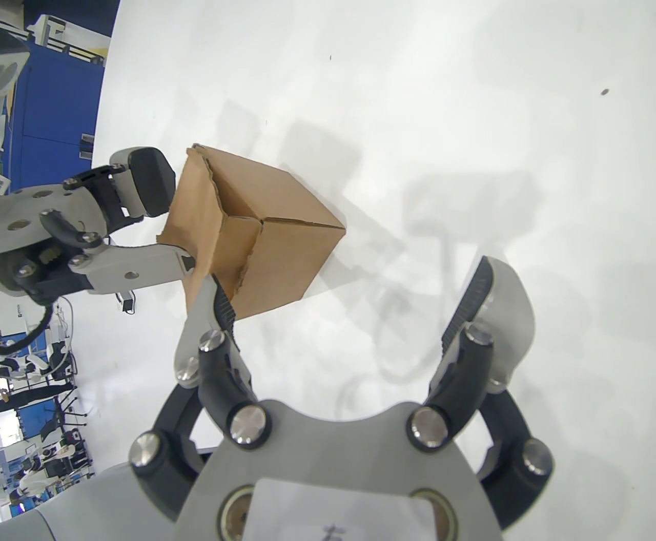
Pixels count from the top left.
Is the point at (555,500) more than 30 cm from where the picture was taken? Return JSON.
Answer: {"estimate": false}
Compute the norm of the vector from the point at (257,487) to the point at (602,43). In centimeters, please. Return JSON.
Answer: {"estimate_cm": 21}
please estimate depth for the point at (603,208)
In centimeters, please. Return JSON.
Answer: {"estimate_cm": 11}
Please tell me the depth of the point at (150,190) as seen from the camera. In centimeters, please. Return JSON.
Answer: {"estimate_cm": 20}
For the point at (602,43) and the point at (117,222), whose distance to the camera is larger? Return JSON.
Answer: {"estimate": "point at (117,222)"}
